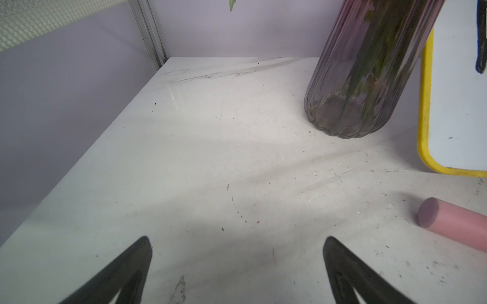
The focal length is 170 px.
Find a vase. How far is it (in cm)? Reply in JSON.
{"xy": [355, 105], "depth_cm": 19.6}
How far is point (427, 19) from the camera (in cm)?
14.3
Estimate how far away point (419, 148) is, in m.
0.165
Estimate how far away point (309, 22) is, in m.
0.354
